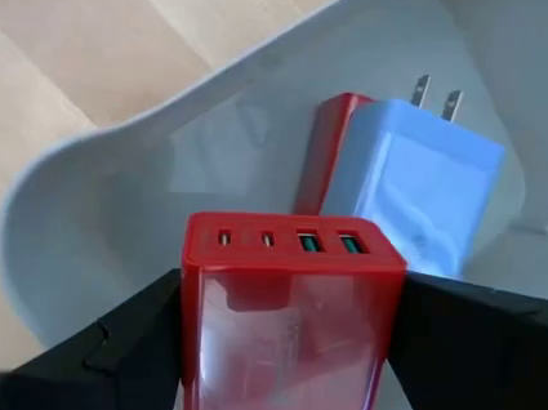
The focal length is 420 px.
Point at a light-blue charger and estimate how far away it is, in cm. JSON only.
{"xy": [420, 179], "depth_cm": 12.8}
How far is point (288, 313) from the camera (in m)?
0.084
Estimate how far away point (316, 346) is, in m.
0.087
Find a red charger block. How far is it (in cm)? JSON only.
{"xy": [293, 322], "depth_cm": 8.4}
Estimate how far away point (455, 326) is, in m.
0.069
